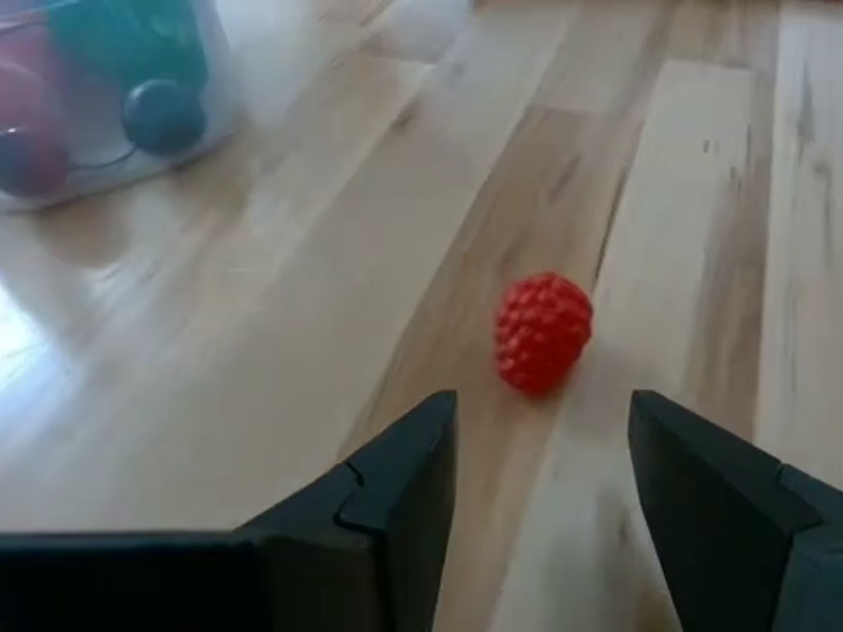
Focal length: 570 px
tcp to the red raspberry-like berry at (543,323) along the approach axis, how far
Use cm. About 2.1 centimetres
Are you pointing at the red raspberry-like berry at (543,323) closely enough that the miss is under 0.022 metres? Yes
